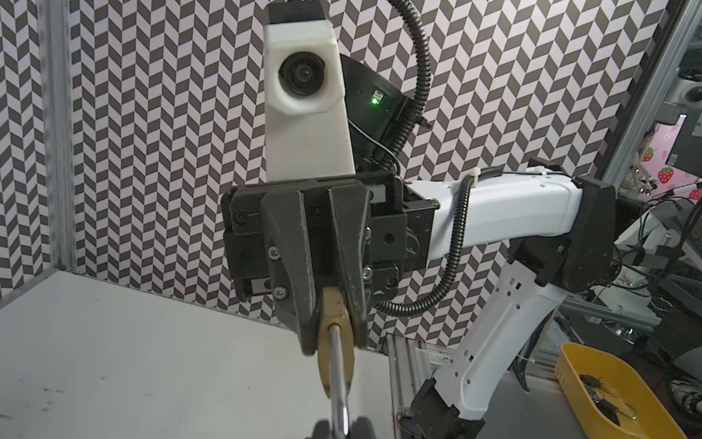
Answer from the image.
Between pixel (461, 376) and pixel (352, 40), the one that comes first in depth is pixel (461, 376).
Measured from the camera, the silver shackle located at (340, 399) is 10 cm away.
In this photo, of the brass padlock located at (329, 307) and pixel (146, 66), the one closer to the camera is the brass padlock located at (329, 307).
Relative to the camera, pixel (112, 270) sits at a depth of 80 cm.
The picture puts pixel (623, 409) at a depth of 80 cm.
Of pixel (270, 155) and pixel (509, 350), the one farther from the camera is pixel (509, 350).
In the real scene, the brass padlock located at (329, 307) and pixel (352, 40) are separated by 60 cm, point to point.
